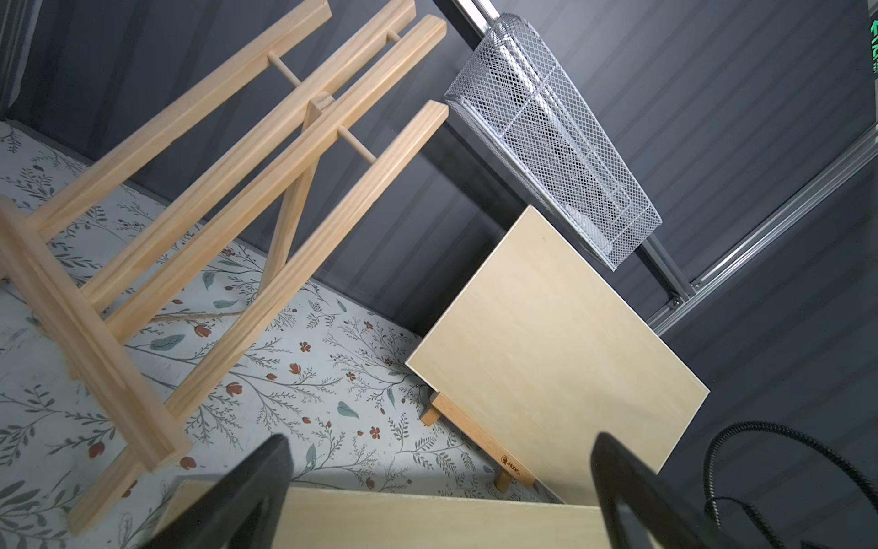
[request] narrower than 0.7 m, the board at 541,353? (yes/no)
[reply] Yes.
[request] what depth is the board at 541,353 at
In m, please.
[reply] The camera is 0.480 m from the board at 541,353.
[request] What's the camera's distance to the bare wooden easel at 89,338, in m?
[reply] It's about 0.185 m away.
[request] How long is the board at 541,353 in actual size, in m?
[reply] Best guess, 0.443 m.
